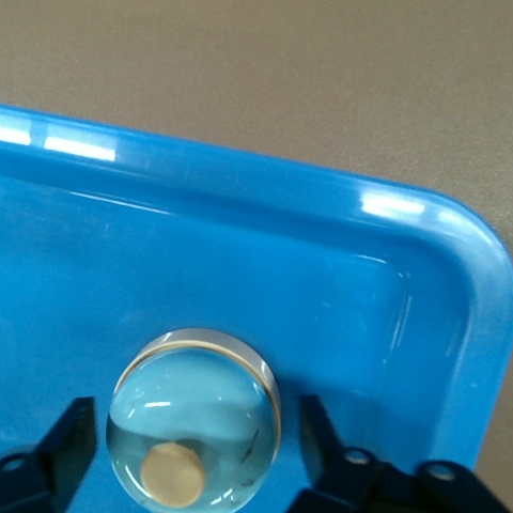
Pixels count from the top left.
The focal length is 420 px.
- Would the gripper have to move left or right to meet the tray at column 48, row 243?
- Left
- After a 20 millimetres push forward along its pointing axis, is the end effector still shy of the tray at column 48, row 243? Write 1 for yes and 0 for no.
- 0
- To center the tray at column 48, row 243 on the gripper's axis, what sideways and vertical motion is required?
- 59 millimetres left and 65 millimetres up
